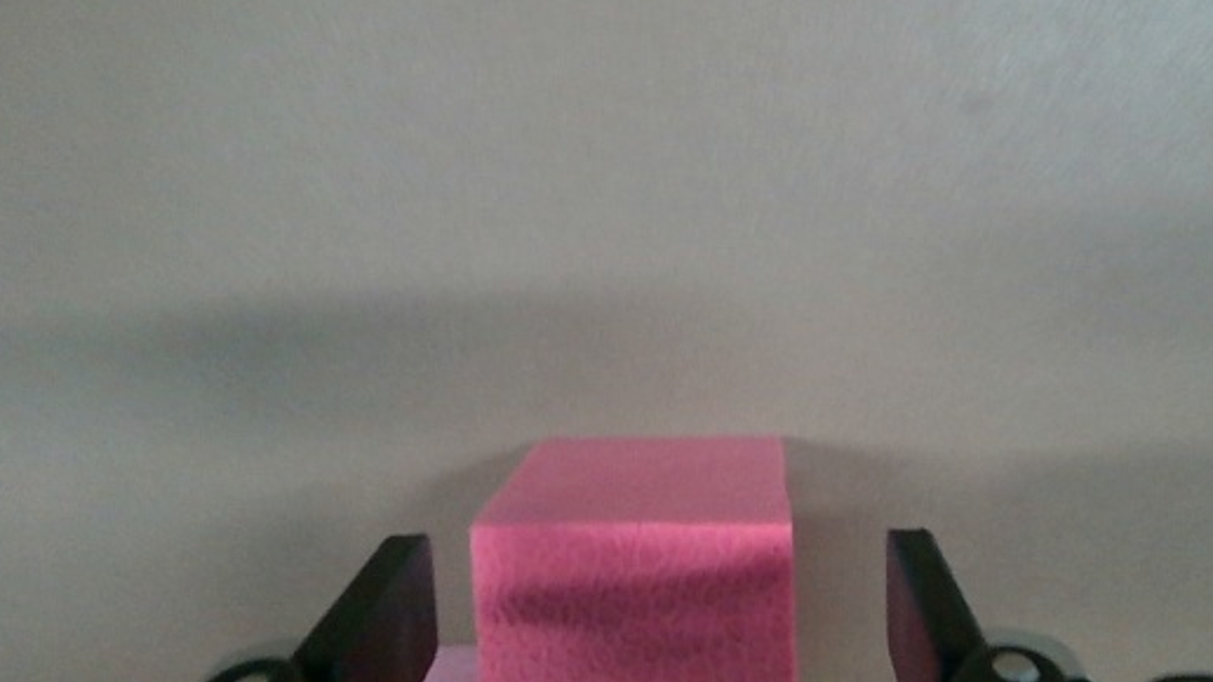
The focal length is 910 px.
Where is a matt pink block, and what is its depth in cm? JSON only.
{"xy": [631, 558], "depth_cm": 15.9}
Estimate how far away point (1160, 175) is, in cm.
21.5
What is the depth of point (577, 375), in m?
0.223
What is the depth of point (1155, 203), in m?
0.216
